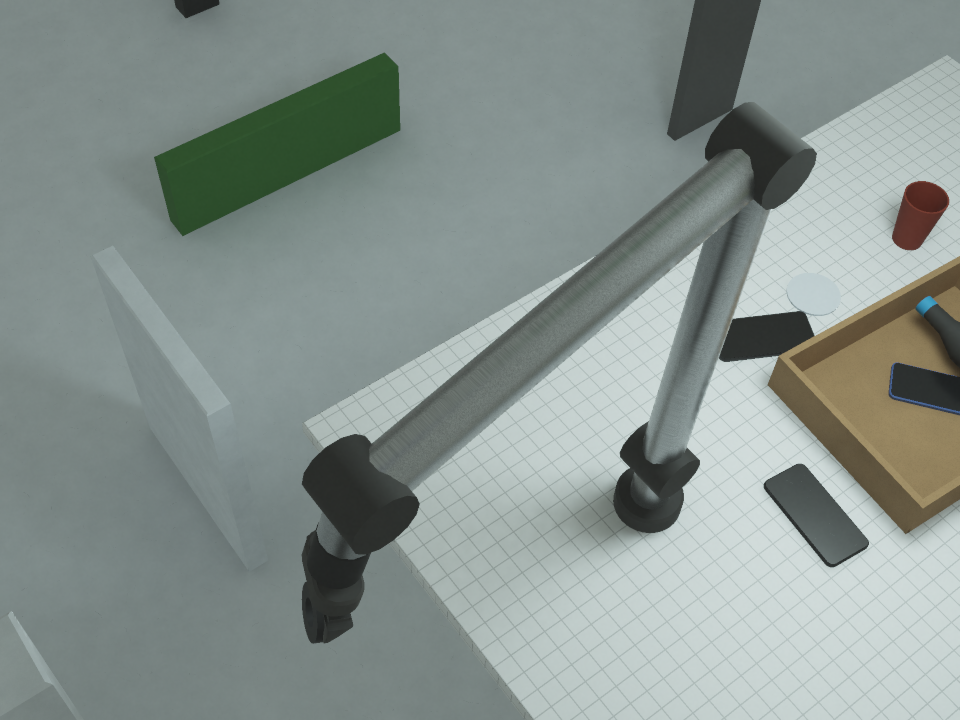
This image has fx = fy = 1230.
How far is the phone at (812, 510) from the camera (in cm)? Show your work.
Real span ≈ 15.4 cm
Edges: (781, 472), (850, 557)
Apparent span = sqrt((850 - 781)^2 + (557 - 472)^2) = 109 px
Depth = focal length * real span / apparent span = 1230 * 15.4 / 109 = 173.8 cm
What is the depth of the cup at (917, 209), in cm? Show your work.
Real span ≈ 11.2 cm
Edges: (895, 243), (935, 184)
Apparent span = sqrt((935 - 895)^2 + (243 - 184)^2) = 71 px
Depth = focal length * real span / apparent span = 1230 * 11.2 / 71 = 194.0 cm
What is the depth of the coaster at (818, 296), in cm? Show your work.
Real span ≈ 8.5 cm
Edges: (788, 286), (839, 303)
Apparent span = sqrt((839 - 788)^2 + (303 - 286)^2) = 54 px
Depth = focal length * real span / apparent span = 1230 * 8.5 / 54 = 193.6 cm
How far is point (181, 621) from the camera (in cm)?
260.7
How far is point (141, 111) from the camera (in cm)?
350.4
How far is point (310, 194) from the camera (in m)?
3.337
